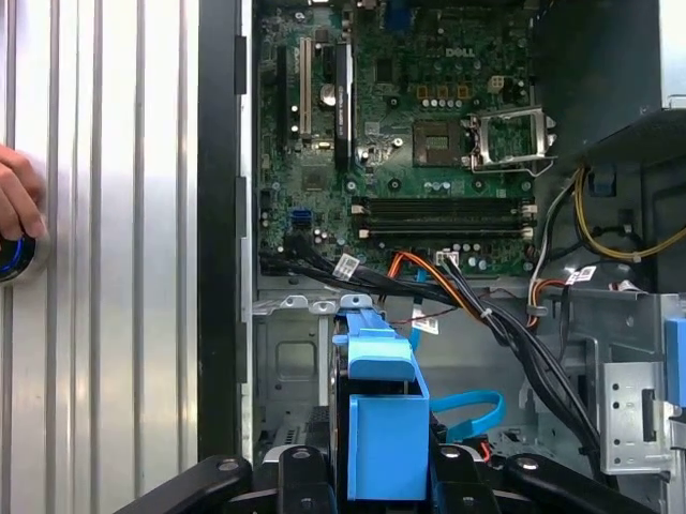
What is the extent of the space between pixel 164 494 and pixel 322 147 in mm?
320

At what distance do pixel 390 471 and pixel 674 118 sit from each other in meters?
0.276

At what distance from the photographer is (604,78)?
291 millimetres

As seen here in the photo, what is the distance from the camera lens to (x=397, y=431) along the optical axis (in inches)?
4.31

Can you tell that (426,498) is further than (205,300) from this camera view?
No

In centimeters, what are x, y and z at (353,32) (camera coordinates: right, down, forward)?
(1.2, -20.7, 38.2)

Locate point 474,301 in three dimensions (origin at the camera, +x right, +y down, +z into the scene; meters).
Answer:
(0.101, 0.030, 0.320)

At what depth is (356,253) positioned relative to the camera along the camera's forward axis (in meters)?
0.373

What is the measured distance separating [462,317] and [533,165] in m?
0.148

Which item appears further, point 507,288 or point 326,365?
point 507,288

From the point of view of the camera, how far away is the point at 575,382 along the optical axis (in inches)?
15.00

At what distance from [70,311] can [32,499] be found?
17.2 centimetres

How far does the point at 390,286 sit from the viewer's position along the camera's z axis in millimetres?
310

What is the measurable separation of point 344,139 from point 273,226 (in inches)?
4.16

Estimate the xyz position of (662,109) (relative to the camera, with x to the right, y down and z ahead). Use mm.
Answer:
(185, -87, 241)

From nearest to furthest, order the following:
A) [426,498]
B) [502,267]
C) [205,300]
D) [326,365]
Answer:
[426,498] < [205,300] < [326,365] < [502,267]

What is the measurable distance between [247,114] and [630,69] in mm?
240

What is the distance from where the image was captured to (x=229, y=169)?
217mm

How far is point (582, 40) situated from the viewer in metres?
0.315

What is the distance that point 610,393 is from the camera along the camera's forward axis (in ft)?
0.753

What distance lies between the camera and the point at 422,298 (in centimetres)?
33.2

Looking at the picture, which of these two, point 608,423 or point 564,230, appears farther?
point 564,230

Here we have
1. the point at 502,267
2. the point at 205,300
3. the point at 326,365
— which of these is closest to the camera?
the point at 205,300
